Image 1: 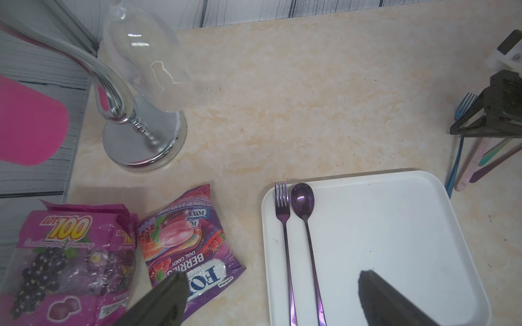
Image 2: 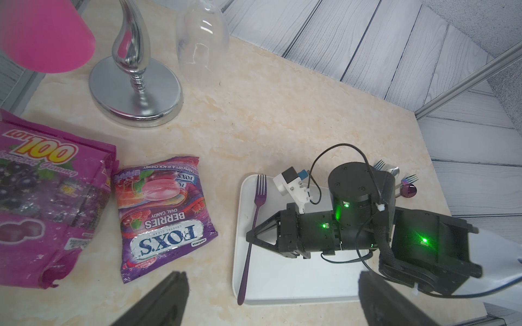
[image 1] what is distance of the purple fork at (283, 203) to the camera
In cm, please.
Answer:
29.4
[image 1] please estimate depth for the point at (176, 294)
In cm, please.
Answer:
8.2
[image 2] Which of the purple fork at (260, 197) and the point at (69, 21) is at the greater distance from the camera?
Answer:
purple fork at (260, 197)
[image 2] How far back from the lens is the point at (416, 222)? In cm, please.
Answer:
21.4
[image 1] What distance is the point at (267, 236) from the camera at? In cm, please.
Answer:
28.9
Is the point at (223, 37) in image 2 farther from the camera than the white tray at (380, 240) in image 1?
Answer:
no
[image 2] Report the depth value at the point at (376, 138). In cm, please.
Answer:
60.7
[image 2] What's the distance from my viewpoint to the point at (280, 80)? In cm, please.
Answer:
52.9
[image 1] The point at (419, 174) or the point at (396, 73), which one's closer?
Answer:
point at (419, 174)
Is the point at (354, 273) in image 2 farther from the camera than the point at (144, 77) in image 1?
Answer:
yes
